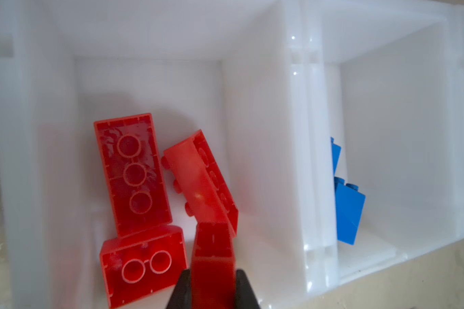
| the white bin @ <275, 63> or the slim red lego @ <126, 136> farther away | The slim red lego |
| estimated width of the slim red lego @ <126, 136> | 3 cm |
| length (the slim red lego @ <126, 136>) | 6 cm |
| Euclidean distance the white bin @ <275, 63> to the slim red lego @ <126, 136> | 9 cm |
